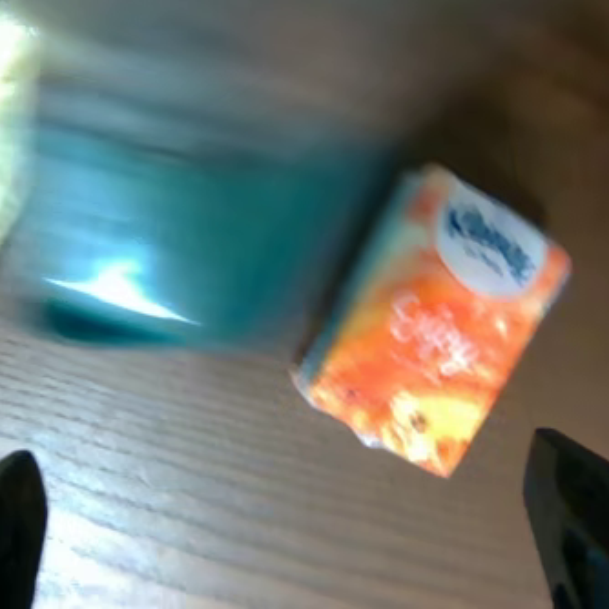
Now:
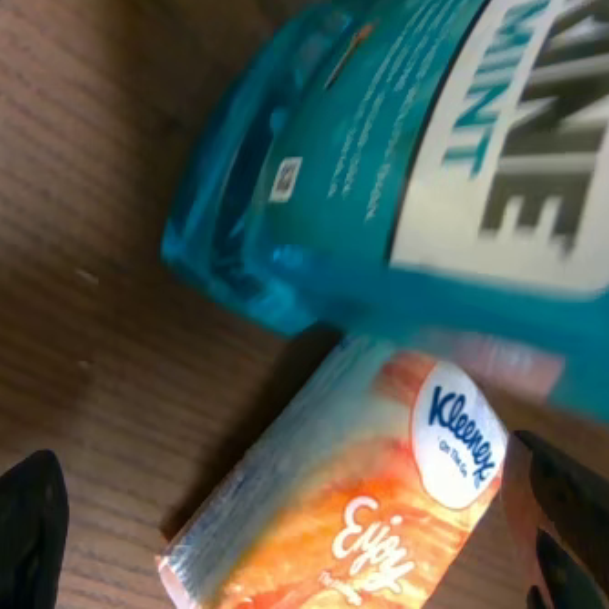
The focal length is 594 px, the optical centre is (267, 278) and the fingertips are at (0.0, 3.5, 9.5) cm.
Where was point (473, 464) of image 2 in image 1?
[507, 266]
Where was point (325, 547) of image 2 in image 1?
[386, 334]
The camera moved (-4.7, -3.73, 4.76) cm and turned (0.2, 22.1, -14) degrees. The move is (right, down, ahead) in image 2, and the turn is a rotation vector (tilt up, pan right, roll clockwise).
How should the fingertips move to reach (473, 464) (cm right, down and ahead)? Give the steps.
Match in image 1: (507, 266)
Lens distortion: small
Without the rotation = (507, 266) rotated by (-0.2, -22.1, 14) degrees = (264, 296)
Shift in x = 264 - 473 = -209 px
Pixels from centre = 264 - 267 = -3 px
Depth = (focal length · move right - pixels from centre · move ahead) / shift = (594 · (-4.7) - (-3) · 4.76) / (-209) = (-2791.8 - (-14.28)) / (-209) = -2777.52 / (-209) = 13.3 cm
Right of the camera = (x - centre x) · depth / focal length = (473 - 267) · 13.3 / 594 = 4.6 cm
Down from the camera = (y - centre y) · depth / focal length = (464 - 278) · 13.3 / 594 = 4.2 cm
Offset = (right, down, depth) - fingertips = (4.6, 4.2, 13.3) - (0.0, 3.5, 9.5) = (4.6, 0.7, 3.8) cm
Between the fingers? no
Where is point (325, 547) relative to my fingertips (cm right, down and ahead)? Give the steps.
Match in image 1: (386, 334)
Lens distortion: small
Without the rotation = (386, 334) rotated by (-0.2, -22.1, 14) degrees = (139, 335)
Shift in y = 335 - 547 = -212 px
Pixels from centre = 335 - 278 = 57 px
Depth = (focal length · move down - pixels from centre · move ahead) / shift = (594 · (-3.73) - 57 · 4.76) / (-212) = (-2215.62 - 271.32) / (-212) = -2486.94 / (-212) = 11.7 cm
Right of the camera = (x - centre x) · depth / focal length = (325 - 267) · 11.7 / 594 = 1.1 cm
Down from the camera = (y - centre y) · depth / focal length = (547 - 278) · 11.7 / 594 = 5.3 cm
Offset = (right, down, depth) - fingertips = (1.1, 5.3, 11.7) - (0.0, 3.5, 9.5) = (1.1, 1.8, 2.2) cm
Between the fingers? no
